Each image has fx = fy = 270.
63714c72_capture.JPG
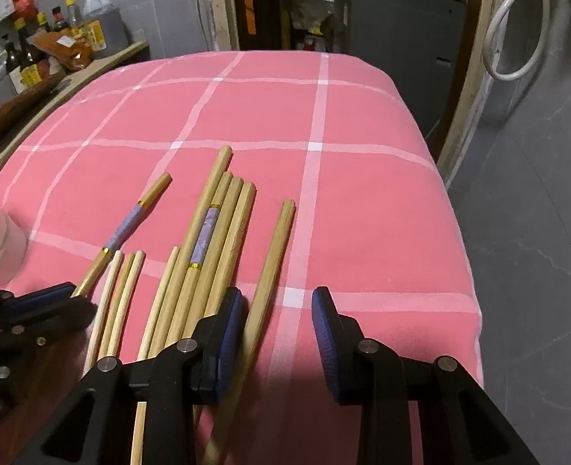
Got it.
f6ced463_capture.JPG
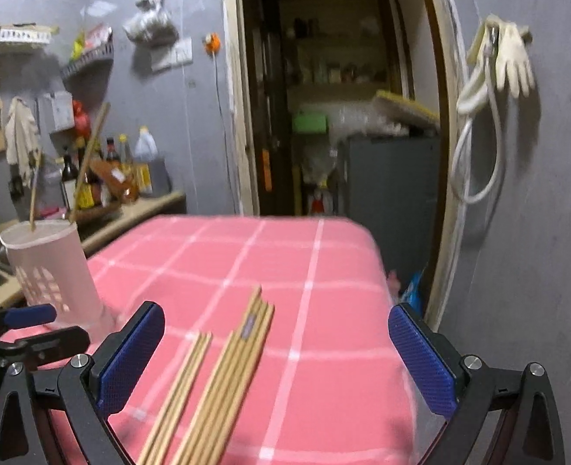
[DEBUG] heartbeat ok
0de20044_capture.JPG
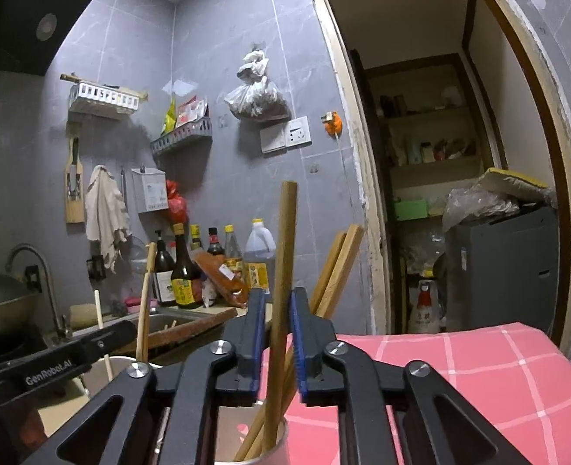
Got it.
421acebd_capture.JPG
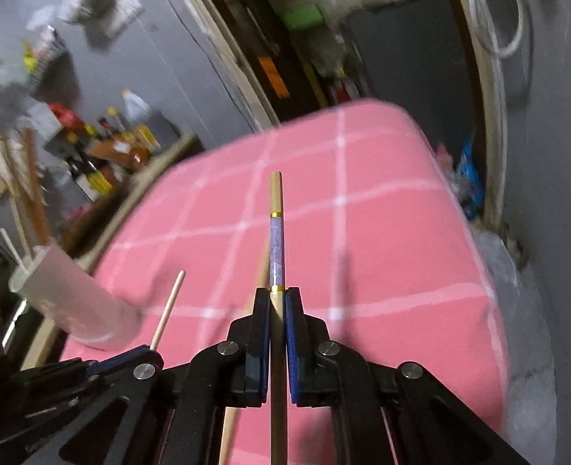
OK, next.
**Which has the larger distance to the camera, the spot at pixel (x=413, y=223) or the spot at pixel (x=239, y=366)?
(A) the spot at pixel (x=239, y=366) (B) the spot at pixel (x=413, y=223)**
B

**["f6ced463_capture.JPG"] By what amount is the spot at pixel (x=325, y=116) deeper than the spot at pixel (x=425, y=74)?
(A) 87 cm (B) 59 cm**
B

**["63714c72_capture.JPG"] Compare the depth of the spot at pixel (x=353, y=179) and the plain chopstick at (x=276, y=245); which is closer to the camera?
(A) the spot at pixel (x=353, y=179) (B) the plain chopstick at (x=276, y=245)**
B

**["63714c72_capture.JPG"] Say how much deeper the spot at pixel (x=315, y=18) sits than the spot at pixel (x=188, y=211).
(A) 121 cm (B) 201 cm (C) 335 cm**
A

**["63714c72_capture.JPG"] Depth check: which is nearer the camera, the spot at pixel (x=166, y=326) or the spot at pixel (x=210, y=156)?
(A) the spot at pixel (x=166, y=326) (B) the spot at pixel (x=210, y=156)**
A

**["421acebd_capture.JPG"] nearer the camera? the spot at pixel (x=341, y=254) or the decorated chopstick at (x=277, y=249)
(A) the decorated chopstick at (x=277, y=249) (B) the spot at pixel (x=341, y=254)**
A

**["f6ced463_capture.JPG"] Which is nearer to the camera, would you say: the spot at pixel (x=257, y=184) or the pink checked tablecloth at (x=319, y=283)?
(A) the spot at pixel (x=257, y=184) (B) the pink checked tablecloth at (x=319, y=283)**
B

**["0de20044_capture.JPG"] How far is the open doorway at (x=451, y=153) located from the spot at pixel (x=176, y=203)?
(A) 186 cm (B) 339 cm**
A

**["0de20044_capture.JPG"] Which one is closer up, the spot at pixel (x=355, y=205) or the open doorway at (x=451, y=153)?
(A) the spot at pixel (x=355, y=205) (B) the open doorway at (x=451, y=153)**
A

